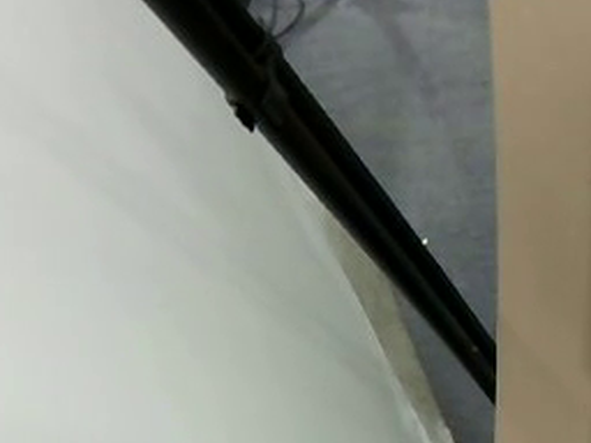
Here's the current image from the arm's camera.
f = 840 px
Of the surface at [109, 252] and the surface at [95, 10], the one nearer the lens is the surface at [109, 252].
The z-distance from the camera to the surface at [407, 398] is 150.3 cm.
The surface at [532, 77] appears at a camera distance of 69.2 cm.
